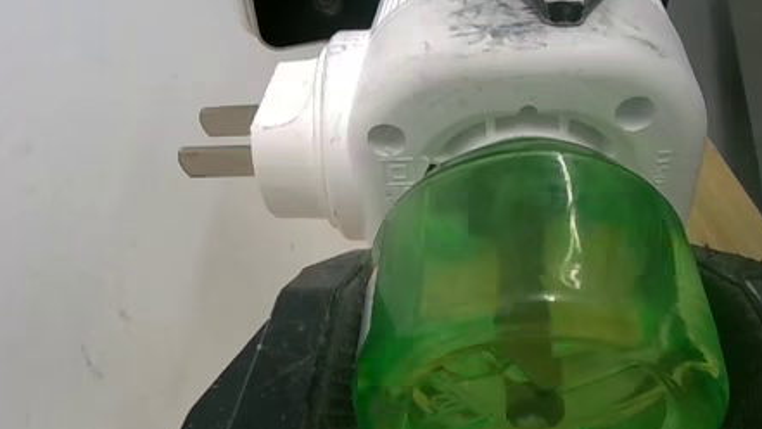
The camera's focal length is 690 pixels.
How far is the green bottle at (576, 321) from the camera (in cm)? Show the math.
True size: about 3.8 cm
Edges: (367, 321), (712, 321)
Size in the image = 712 - 367 = 345 px
Depth = focal length * true size / size in the image = 690 * 3.8 / 345 = 7.6 cm
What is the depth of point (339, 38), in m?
0.117
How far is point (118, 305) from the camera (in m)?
0.303
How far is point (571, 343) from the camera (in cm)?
6.8
